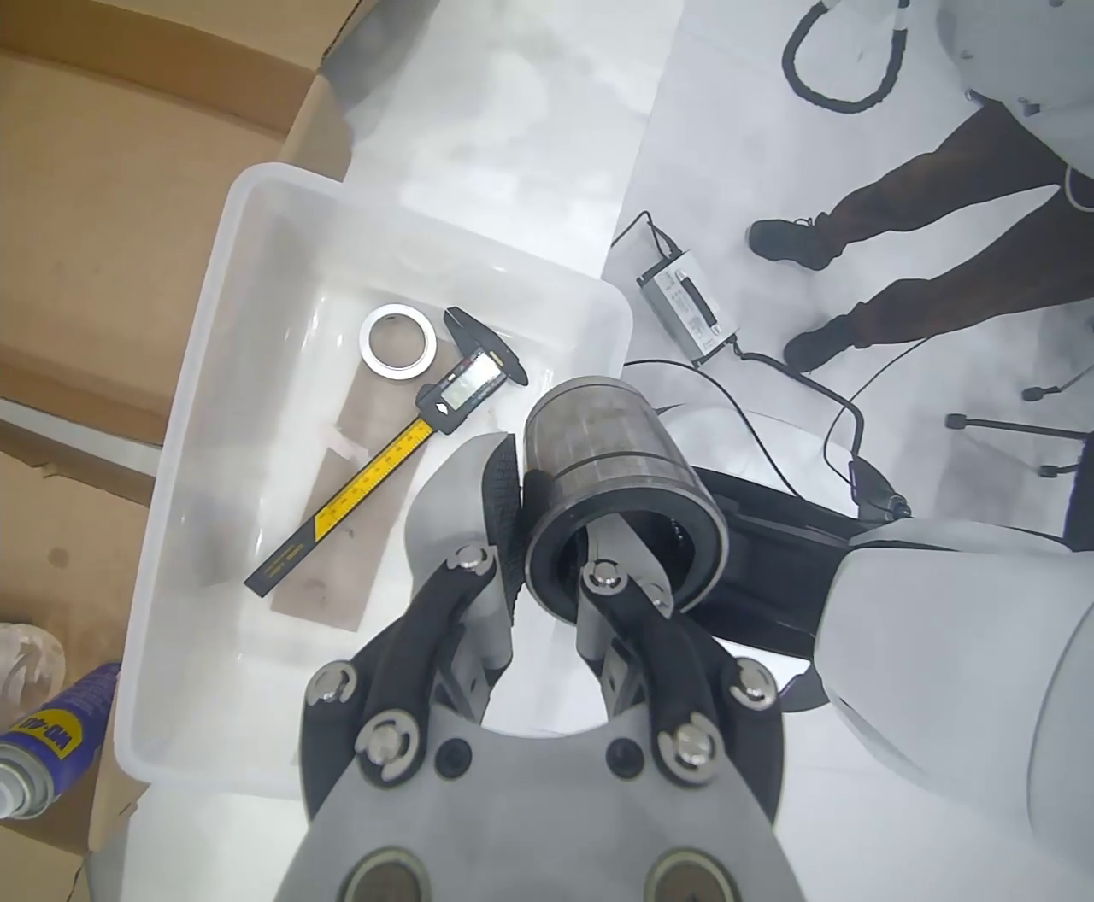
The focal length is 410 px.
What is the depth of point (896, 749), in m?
0.30
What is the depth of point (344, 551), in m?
0.28
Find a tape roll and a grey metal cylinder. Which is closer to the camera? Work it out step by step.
Tape roll: at (412, 371), depth ≈ 27.3 cm
Grey metal cylinder: at (598, 449), depth ≈ 11.7 cm
Comparison: 11.7 < 27.3
Closer to the camera: grey metal cylinder
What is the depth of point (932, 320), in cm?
85.6
